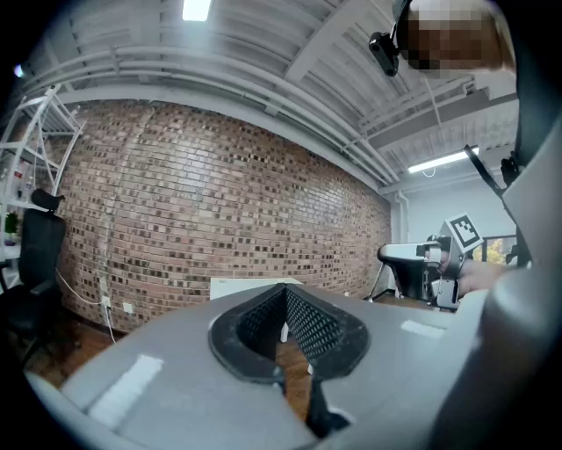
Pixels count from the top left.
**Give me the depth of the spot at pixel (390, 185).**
approx. 243.0 centimetres

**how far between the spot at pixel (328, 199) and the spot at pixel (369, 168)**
approx. 116.0 centimetres

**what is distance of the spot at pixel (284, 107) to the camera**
approx. 122.6 centimetres

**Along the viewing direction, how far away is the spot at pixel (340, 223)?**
approx. 181.8 centimetres

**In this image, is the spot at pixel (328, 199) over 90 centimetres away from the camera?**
yes

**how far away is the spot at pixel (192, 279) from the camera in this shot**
approx. 92.0 centimetres

